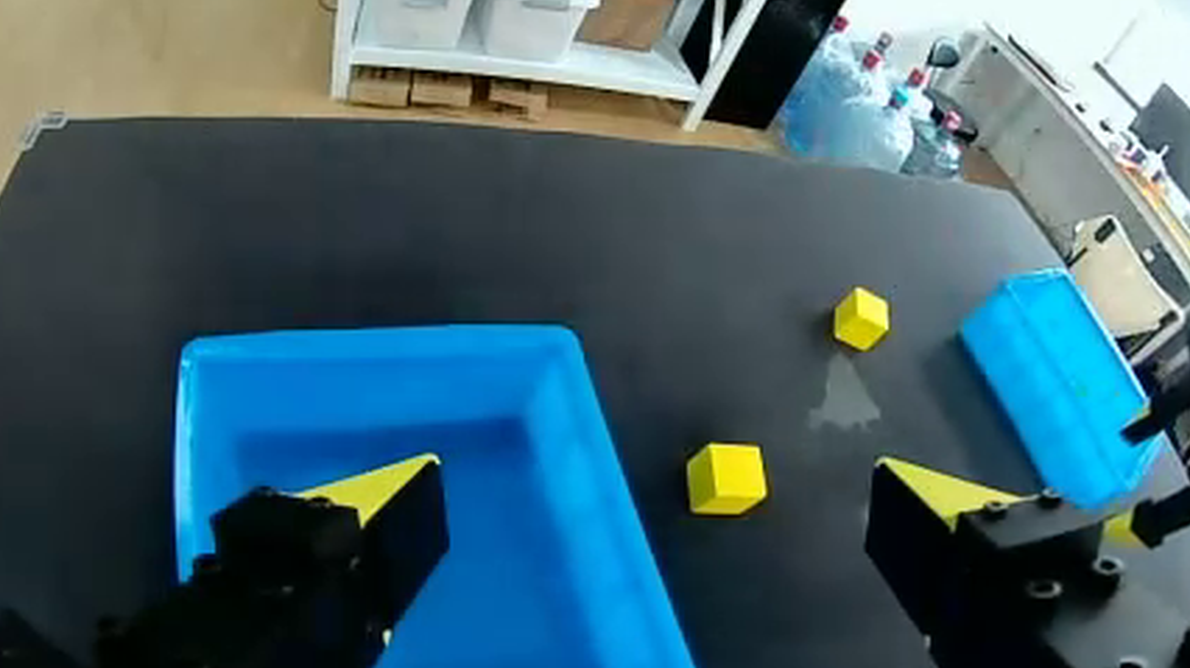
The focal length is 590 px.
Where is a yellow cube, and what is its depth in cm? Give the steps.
Position in the image: (724, 476)
Edge pixels: (688, 479), (764, 479)
Size in pixels = 764 − 688 = 76 px
True size ≈ 4.0 cm
Distance from the camera = focal length × true size / size in pixels = 590 × 4.0 / 76 = 31.1 cm
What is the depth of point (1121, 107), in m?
2.828
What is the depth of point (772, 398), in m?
0.365
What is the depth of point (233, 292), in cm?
26.0
